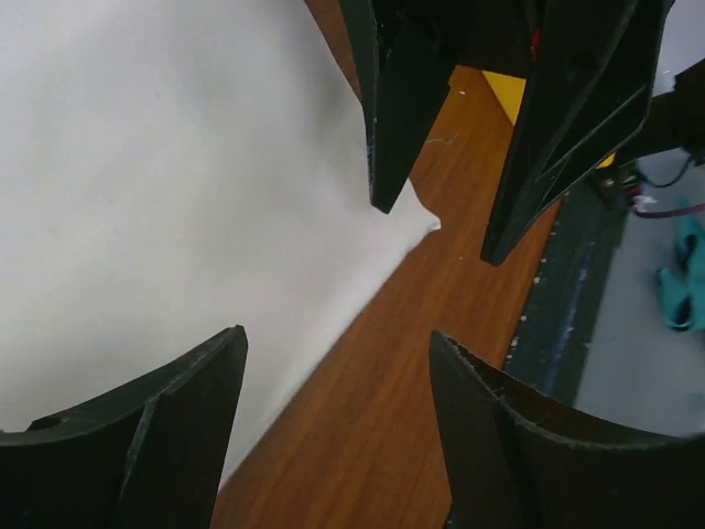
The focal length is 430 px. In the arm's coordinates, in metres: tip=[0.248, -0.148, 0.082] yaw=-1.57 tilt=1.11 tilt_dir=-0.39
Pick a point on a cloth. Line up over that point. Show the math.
Cloth: at (184, 164)
Spot straight below the gripper: (244, 334)
Offset right in the picture ≈ -0.034 m
Offset up in the picture ≈ 0.075 m
Picture right, in the arm's axes = (cos(yaw), sin(yaw)) = (cos(-1.57), sin(-1.57)) = (0.001, -1.000)
Picture up, in the arm's axes = (-sin(yaw), cos(yaw)) = (1.000, 0.001)
Move = offset right × picture right + offset up × picture up = -0.034 × (0.001, -1.000) + 0.075 × (1.000, 0.001) = (0.075, 0.034) m
Target = tip + move = (0.248, -0.148) + (0.075, 0.034) = (0.323, -0.114) m
Distance to move = √(0.075² + 0.034²) = 0.082 m
Lined up before the move (within 0.02 m)? 0.082 ≥ 0.02, so no
